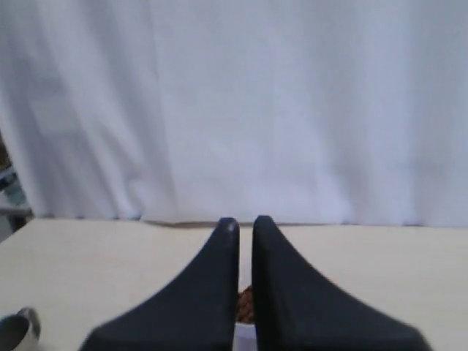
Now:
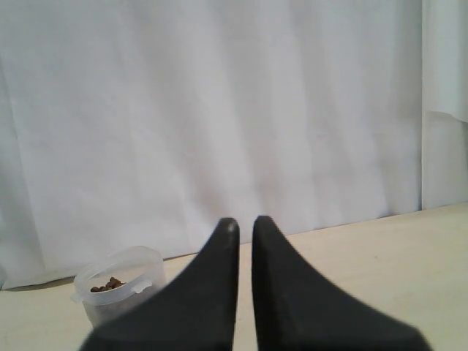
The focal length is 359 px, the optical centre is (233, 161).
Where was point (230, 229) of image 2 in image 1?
on the gripper
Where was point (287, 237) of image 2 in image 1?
[442, 229]
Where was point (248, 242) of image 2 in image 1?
[389, 225]
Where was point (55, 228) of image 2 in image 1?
[190, 177]
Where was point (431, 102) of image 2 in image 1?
out of view
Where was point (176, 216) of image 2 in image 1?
[310, 184]
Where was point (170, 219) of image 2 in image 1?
[302, 187]
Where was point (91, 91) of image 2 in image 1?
[235, 40]
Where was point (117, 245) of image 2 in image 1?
[245, 202]
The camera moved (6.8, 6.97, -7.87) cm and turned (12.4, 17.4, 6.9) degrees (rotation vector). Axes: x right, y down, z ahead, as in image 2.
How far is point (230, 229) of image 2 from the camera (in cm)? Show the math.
Match in image 1: it moves with the camera, so can't triangulate
Depth ~ 10.6 cm
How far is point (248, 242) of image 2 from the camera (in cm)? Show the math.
Match in image 1: (389, 225)
Lens distortion: small
With the camera's turn undone = (389, 225) rotated by (-12.4, -17.4, -6.9) degrees = (287, 288)
Parallax in y = 288 - 242 = 46 px
Pixels from centre = 288 - 161 = 127 px
Depth = (focal length * move down - pixels from centre * move ahead) / parallax = (359 * 6.97 - 127 * (-7.87)) / 46 = (2502.23 - (-999.49)) / 46 = 3501.72 / 46 = 76.1 cm
